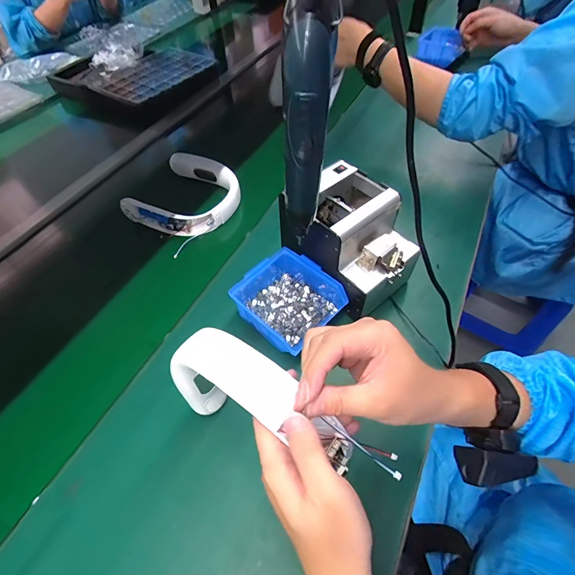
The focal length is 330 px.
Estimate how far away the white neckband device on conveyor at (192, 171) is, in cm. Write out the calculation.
Opposite edges: (119, 201), (240, 200)
Physical size ≈ 24.9 cm
Apparent size = √((240 - 119)² + (201 - 200)²) = 121 px
Distance from the camera = focal length × physical size / apparent size = 330 × 24.9 / 121 = 67.9 cm
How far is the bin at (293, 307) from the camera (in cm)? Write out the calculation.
Opposite edges: (260, 262), (325, 325)
Physical size ≈ 13.8 cm
Apparent size = √((325 - 260)² + (325 - 262)²) = 91 px
Distance from the camera = focal length × physical size / apparent size = 330 × 13.8 / 91 = 50.0 cm
